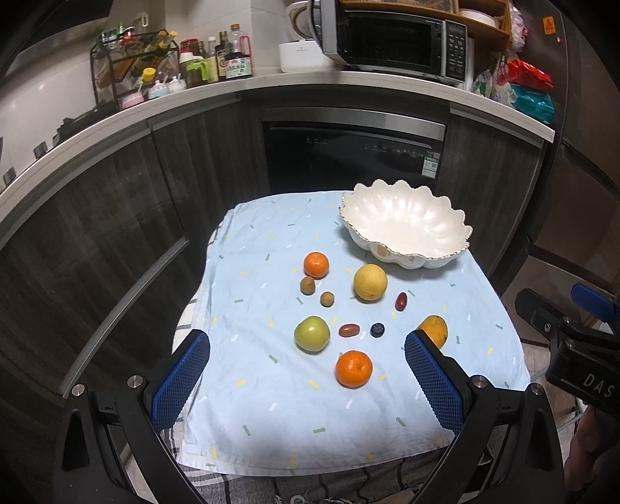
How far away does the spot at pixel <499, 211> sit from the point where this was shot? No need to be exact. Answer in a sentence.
From the lens, the spot at pixel <499, 211> is about 56 cm away.
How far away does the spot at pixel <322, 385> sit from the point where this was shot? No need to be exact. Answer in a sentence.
From the lens, the spot at pixel <322, 385> is about 28 cm away.
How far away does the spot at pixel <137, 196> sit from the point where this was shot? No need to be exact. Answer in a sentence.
From the lens, the spot at pixel <137, 196> is about 43 cm away.
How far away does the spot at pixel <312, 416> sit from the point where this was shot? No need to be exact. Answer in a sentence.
From the lens, the spot at pixel <312, 416> is about 25 cm away.
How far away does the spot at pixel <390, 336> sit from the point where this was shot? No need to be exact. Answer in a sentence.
From the lens, the spot at pixel <390, 336> is about 33 cm away.
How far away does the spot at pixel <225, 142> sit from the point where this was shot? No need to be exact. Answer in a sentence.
From the lens, the spot at pixel <225, 142> is about 64 cm away.
